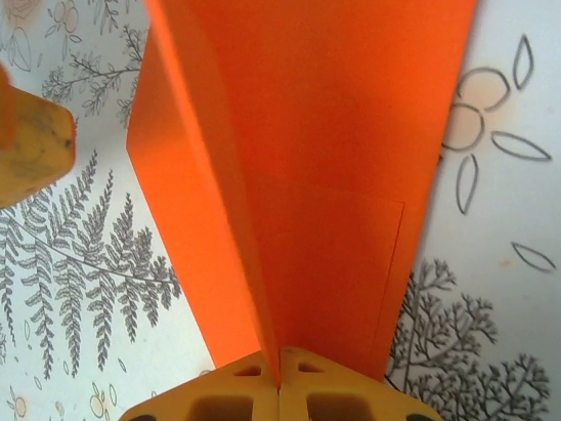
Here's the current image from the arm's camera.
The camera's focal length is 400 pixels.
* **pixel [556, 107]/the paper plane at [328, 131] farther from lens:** The paper plane at [328, 131].
